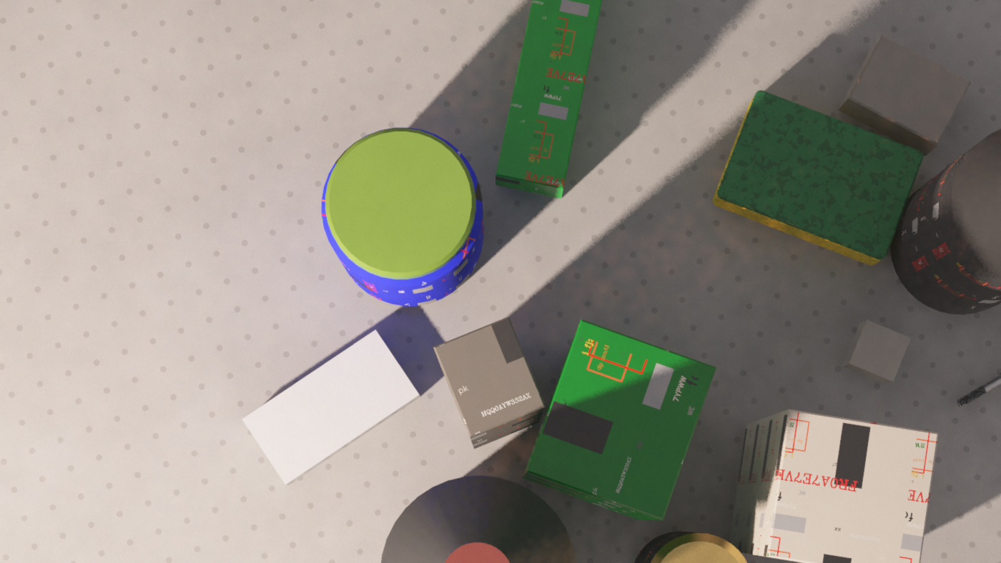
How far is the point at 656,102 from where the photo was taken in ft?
4.415

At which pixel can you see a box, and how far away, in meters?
[619, 422], 1.124 meters

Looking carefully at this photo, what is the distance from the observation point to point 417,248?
3.938ft

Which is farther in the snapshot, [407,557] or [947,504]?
[947,504]

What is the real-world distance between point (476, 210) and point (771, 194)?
178mm

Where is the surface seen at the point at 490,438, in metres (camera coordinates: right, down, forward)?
(-0.005, 0.081, 1.261)

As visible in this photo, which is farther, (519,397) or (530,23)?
(530,23)

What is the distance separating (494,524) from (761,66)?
397 millimetres

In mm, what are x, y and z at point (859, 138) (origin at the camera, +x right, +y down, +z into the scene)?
(191, -77, 1307)

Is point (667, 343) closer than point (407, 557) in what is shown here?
No

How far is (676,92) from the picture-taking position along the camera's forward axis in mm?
1346

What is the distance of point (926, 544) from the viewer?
1323 mm

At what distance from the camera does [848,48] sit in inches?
53.10

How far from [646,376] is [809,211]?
0.218 meters

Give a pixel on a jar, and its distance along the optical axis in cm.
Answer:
[404,216], 120.2 cm

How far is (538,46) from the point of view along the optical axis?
1.307m

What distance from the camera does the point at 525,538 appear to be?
3.473 ft

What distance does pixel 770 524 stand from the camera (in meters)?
1.135

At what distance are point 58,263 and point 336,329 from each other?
156 mm
